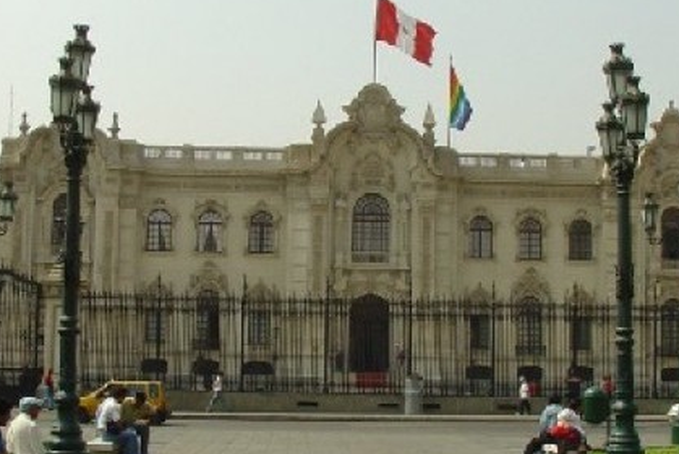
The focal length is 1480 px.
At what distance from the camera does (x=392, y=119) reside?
54861mm

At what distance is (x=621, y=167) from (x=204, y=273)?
39325 mm

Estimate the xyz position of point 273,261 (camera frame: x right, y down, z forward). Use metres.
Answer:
(-2.49, 1.31, 55.79)

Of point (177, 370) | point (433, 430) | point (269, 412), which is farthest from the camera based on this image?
point (177, 370)

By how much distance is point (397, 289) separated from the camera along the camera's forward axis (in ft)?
179

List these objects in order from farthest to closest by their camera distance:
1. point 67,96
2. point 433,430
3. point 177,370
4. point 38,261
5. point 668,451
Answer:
1. point 38,261
2. point 177,370
3. point 433,430
4. point 668,451
5. point 67,96

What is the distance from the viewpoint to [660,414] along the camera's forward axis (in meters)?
38.6

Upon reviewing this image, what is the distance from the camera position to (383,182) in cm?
5495

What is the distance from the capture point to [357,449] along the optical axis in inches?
958

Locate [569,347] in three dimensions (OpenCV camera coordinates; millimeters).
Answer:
(8201, 4302, 52639)

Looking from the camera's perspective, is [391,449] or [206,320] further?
[206,320]

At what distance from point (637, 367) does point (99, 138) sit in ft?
69.7

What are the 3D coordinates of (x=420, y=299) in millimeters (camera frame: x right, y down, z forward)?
(2918, 2596, 53308)

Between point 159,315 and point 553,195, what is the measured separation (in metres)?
22.5

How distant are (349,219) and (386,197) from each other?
1621 millimetres

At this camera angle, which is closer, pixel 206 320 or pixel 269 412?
pixel 269 412

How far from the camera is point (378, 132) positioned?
54934 millimetres

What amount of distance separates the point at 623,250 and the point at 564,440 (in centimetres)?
316

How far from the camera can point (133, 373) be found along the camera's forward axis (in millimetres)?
47406

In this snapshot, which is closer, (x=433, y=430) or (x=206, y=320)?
(x=433, y=430)

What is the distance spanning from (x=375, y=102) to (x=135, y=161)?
30.4 ft

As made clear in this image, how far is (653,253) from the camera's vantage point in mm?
55130

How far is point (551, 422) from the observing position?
2059cm
